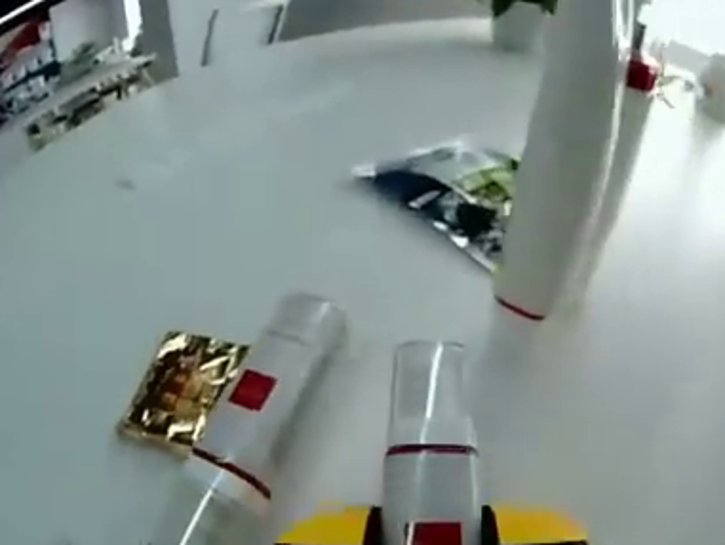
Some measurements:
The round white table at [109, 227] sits 30cm from the camera.
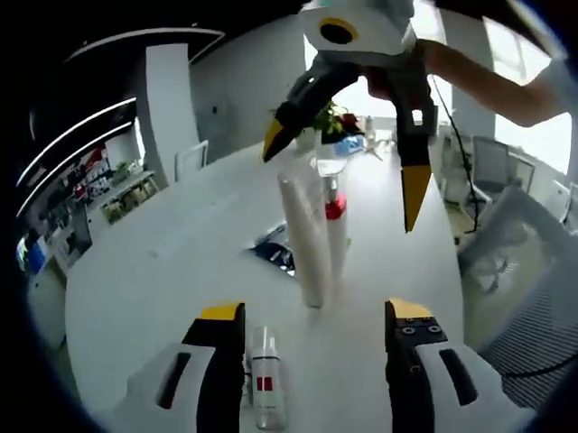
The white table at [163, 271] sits 30cm from the camera.
